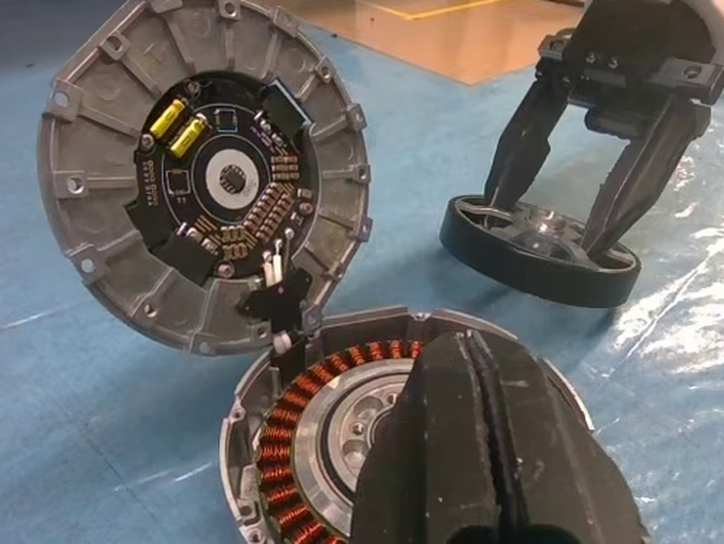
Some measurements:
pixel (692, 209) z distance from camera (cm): 31.6
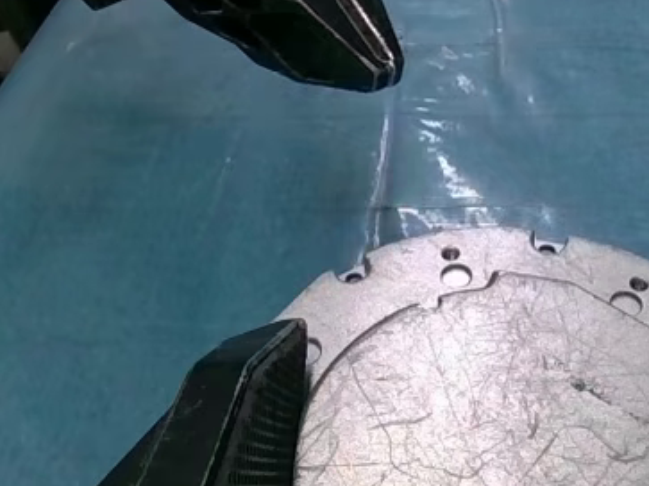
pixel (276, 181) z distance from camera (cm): 20.0
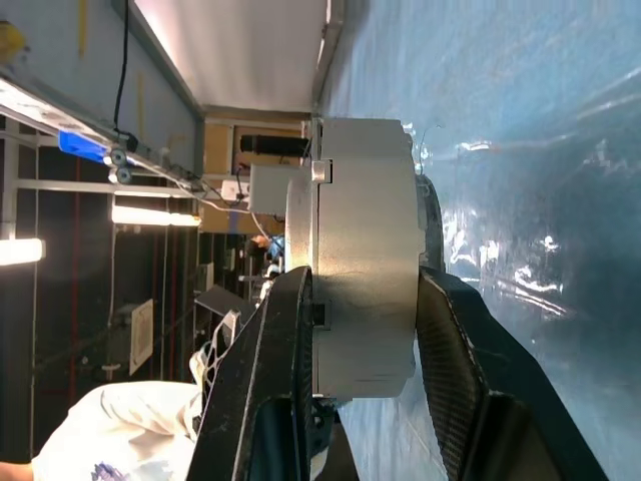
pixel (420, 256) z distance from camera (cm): 9.4
